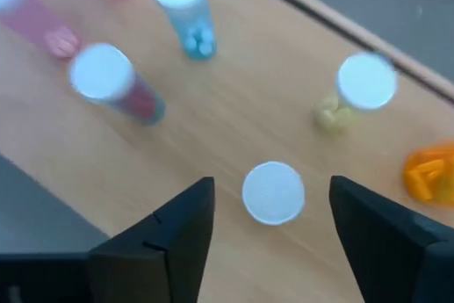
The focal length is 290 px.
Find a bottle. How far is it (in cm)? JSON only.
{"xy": [182, 0], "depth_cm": 13.3}
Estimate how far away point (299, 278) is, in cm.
17.1
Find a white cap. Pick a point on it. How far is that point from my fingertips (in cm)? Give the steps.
Where the fingertips would meet: pixel (278, 192), depth ≈ 10.9 cm
White cap: pixel (272, 187), depth ≈ 11.9 cm
Ahead = object depth − fingertip depth = 11.9 − 10.9 = 1.0 cm
Right of the fingertips ≈ -0.1 cm
Down from the fingertips ≈ 0.0 cm
Distance = √(ahead² + right² + down²) = √(1.0² + (-0.1)² + 0.0²) = 1.0 cm
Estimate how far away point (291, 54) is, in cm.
19.1
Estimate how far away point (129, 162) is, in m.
0.183
